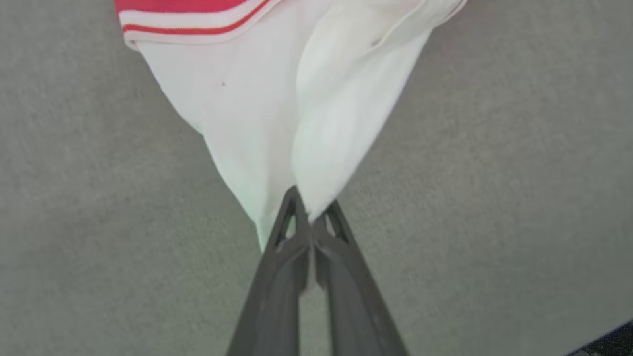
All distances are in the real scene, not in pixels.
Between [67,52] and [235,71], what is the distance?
0.416 ft

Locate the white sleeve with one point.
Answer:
(259, 96)

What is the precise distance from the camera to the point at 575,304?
203 millimetres

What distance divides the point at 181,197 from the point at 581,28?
27.3 cm

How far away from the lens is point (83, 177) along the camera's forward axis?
18.8 cm

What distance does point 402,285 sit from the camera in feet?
0.634

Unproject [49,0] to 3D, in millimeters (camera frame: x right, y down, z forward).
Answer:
(-177, -116, 192)

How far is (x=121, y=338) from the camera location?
0.603 feet

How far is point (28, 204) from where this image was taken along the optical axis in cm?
18.6

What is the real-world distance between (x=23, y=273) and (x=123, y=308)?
6.3cm

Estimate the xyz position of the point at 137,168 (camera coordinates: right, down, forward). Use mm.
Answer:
(-107, -6, 189)

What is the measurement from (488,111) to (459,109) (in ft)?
0.061

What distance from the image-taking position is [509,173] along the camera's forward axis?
0.645ft

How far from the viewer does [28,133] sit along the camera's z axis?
0.623 feet

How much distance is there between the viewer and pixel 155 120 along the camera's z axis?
191 millimetres
